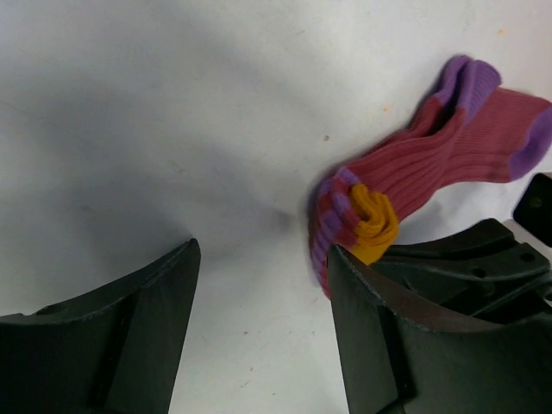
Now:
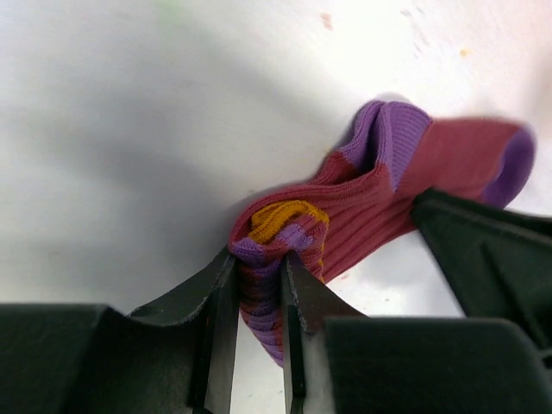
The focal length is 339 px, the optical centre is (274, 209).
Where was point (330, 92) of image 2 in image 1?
[398, 54]
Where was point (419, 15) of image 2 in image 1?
out of view
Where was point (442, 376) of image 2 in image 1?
on the gripper
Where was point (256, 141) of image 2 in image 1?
[339, 90]
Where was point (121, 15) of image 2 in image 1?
out of view
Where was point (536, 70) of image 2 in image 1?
out of view
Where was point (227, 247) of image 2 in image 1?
moved
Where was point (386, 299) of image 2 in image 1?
hidden
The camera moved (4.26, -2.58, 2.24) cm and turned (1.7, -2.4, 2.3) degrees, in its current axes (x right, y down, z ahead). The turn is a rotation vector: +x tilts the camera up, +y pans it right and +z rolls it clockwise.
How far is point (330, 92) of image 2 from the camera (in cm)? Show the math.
Match in image 1: (398, 54)
Lens distortion: small
Without the rotation = (398, 54) rotated by (-1.7, 2.4, -2.3) degrees = (406, 59)
Parallax in x = 406 − 330 = 76 px
Pixels from centre = 406 − 274 = 132 px
Depth = (focal length × move right − pixels from centre × move ahead) ÷ parallax = (339 × 4.26 − 132 × 2.24) ÷ 76 = (1444.14 − 295.68) ÷ 76 = 1148.46 ÷ 76 = 15.1 cm
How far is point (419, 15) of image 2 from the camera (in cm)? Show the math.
Match in image 1: out of view, so can't triangulate
Depth by eye ≈ 16.0 cm
